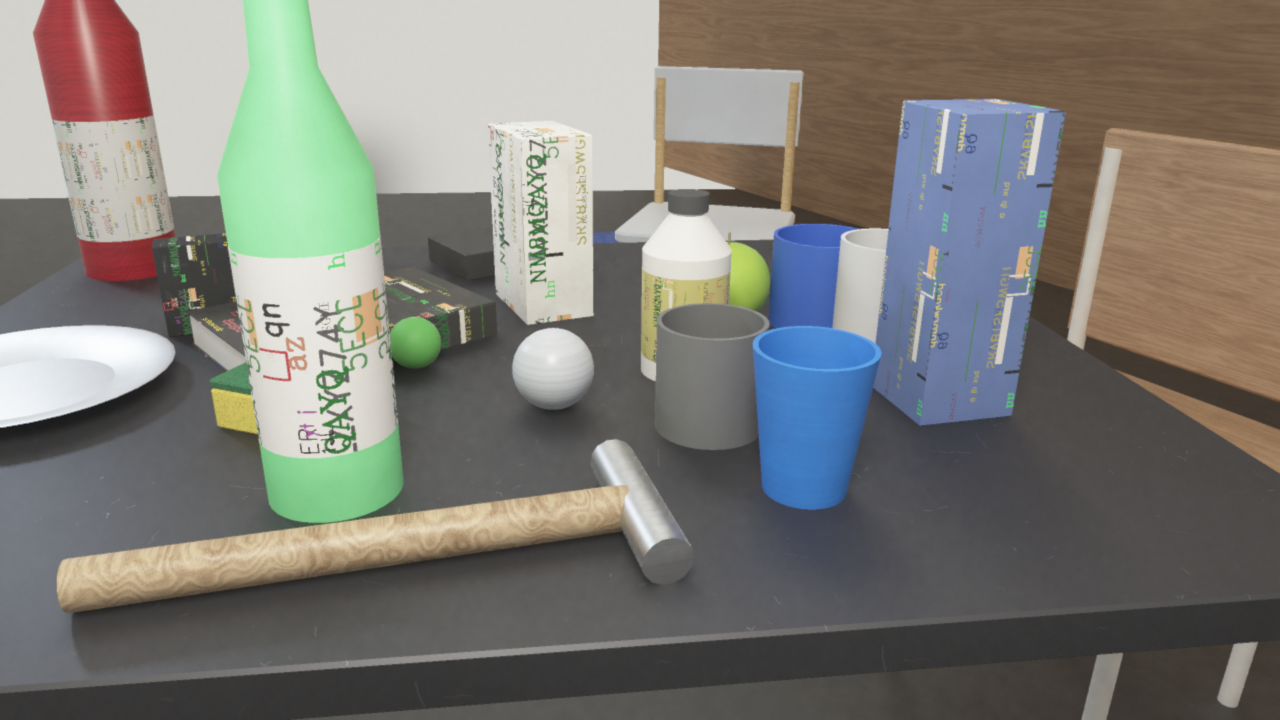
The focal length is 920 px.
Q1. If you measured straight from the hammer @ column 393, row 541 to point column 189, row 567 with a ruler, what would you get, in inches? Number only.
A1. 3.7

Q2. depth of the cup @ column 811, row 410
I need it in inches. Number only.
A2. 19.4

Q3. depth check: the hammer @ column 393, row 541 vs the ball @ column 415, row 342, which is farther
A3. ball

Q4. Based on this photo, what's the distance between the box @ column 963, row 254 and the ball @ column 415, row 342, in inches? Number only.
A4. 15.5

